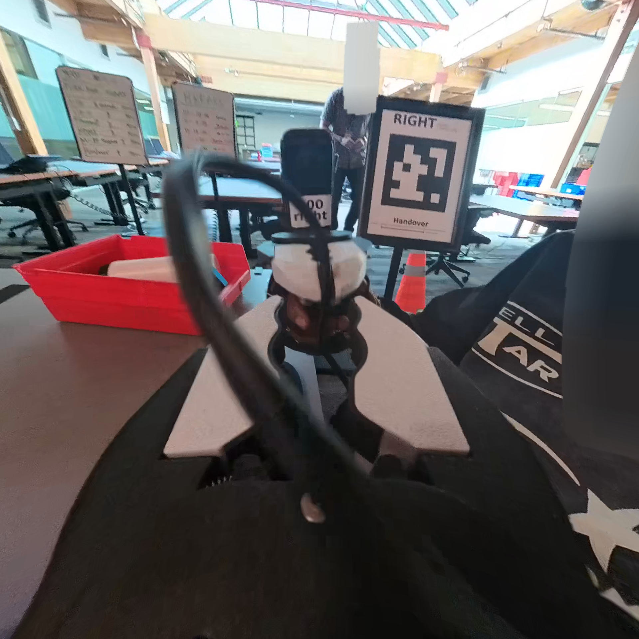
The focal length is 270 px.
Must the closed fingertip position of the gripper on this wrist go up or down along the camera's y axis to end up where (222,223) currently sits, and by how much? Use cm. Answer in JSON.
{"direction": "up", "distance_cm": 56.9}

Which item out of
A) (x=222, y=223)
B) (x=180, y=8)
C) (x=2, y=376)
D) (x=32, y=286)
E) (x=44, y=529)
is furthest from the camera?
(x=180, y=8)

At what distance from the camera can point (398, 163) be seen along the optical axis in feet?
1.95

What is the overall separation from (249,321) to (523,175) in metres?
6.03

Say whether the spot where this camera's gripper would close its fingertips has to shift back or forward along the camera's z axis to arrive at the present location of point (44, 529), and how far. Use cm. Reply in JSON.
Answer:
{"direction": "forward", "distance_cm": 7.2}

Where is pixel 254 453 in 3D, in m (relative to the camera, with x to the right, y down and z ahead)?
(-0.017, 0.034, 0.068)

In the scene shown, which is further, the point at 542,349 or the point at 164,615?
the point at 542,349

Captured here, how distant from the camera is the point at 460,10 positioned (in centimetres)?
461.5

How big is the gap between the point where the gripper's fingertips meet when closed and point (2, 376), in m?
0.47

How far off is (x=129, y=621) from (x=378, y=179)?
681 millimetres

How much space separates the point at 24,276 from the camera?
0.41 metres

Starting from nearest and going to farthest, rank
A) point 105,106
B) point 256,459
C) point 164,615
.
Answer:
point 164,615 → point 256,459 → point 105,106

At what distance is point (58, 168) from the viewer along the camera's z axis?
230.5cm

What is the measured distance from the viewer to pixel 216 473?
0.06 m

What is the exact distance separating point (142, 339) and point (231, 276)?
231 mm

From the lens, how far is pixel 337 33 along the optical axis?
4.98m

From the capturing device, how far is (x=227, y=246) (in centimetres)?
57.2

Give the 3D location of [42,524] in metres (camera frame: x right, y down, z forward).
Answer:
(-0.226, 0.167, 0.218)

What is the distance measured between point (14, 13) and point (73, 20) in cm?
108.6

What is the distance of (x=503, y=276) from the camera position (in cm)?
32.2

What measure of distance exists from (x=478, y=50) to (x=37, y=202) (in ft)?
22.37

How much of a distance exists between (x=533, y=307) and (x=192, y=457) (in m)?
0.33

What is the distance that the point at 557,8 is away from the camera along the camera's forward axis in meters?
3.68

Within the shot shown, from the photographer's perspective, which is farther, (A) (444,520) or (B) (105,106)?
(B) (105,106)

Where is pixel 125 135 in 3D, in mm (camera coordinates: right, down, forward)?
(-851, -808, 1178)

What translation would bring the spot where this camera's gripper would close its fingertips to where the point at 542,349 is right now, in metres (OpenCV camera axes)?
(0.215, 0.039, 0.115)

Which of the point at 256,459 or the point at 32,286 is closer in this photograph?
the point at 256,459
